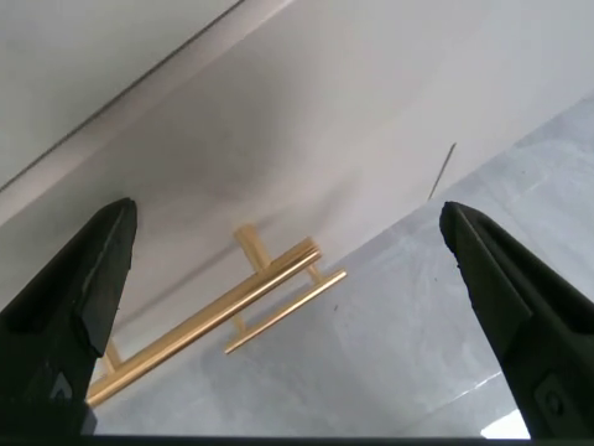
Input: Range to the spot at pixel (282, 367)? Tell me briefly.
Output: The depth is 25.8 inches.
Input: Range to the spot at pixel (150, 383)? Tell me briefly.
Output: The depth is 26.9 inches.
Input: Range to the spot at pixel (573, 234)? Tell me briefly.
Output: The depth is 24.6 inches.
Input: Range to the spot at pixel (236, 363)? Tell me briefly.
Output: The depth is 26.3 inches.
